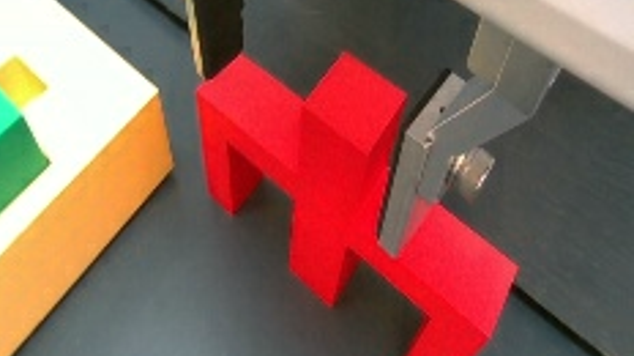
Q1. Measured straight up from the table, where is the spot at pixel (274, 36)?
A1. Its height is 2.7 cm.

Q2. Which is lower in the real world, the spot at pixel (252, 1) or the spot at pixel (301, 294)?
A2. It's the spot at pixel (301, 294).

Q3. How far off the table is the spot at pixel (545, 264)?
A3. It's 2.0 cm up.

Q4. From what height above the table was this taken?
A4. The camera is at 21.8 cm.

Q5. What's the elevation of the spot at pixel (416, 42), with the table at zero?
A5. Its height is 5.5 cm.

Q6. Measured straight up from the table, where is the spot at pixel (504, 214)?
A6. Its height is 2.5 cm.

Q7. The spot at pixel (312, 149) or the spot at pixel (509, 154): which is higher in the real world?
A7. The spot at pixel (312, 149) is higher.

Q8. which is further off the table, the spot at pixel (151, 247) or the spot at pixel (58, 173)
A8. It's the spot at pixel (58, 173).

